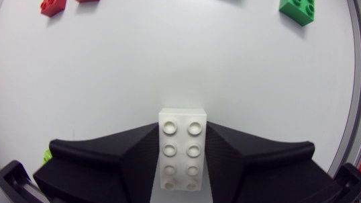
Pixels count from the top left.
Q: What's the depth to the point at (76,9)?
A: 11.2 centimeters.
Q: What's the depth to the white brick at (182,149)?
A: 10.3 centimeters.
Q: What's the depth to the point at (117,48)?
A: 11.4 centimeters.
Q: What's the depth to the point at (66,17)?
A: 11.3 centimeters.
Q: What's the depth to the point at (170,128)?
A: 10.1 centimeters.
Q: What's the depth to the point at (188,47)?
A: 11.0 centimeters.
